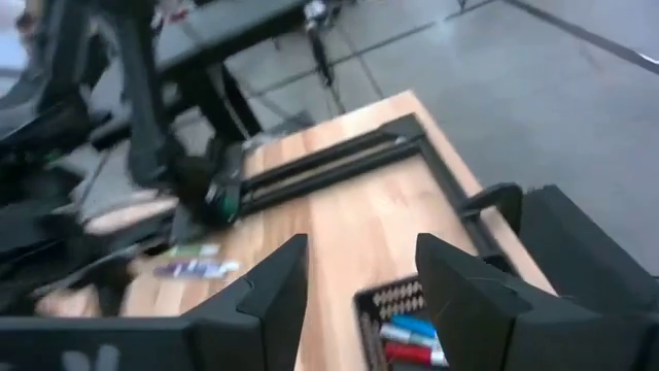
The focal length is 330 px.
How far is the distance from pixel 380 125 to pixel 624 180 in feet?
3.980

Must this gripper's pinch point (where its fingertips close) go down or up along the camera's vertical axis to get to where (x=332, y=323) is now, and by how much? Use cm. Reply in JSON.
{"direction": "down", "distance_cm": 13.7}

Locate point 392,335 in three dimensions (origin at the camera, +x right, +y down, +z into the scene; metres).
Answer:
(0.064, 0.151, 0.340)

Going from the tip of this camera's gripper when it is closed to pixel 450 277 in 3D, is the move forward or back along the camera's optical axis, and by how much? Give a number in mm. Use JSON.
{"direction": "back", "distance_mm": 28}

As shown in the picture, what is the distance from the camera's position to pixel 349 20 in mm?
3229

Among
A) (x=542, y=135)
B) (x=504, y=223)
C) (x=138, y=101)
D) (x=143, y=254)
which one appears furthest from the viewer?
(x=542, y=135)

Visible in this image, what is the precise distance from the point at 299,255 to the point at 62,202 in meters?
0.334

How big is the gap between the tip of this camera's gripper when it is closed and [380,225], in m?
0.349

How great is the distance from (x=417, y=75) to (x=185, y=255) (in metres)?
2.003

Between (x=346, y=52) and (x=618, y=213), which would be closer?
(x=618, y=213)

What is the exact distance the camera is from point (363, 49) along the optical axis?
2.670 metres

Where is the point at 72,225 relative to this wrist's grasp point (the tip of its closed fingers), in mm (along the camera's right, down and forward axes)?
(-245, 16, 192)

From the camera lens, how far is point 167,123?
485mm

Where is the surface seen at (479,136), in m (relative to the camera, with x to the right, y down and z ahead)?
(0.726, -0.246, 1.622)

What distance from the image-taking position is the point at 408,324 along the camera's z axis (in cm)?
34.1

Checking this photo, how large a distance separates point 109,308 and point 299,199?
0.971ft

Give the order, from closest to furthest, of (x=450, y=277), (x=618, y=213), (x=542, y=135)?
(x=450, y=277) < (x=618, y=213) < (x=542, y=135)

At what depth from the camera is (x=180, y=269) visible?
20.31 inches

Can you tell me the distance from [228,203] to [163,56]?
547 mm

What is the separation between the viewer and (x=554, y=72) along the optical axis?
1757mm

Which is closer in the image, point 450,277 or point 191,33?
point 450,277

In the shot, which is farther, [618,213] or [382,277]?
[618,213]

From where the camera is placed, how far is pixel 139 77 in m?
0.457

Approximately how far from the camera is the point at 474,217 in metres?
0.389

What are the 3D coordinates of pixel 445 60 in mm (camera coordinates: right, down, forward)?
(759, -835, 2191)

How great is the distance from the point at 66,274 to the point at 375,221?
0.340m

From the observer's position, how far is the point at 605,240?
0.661 meters
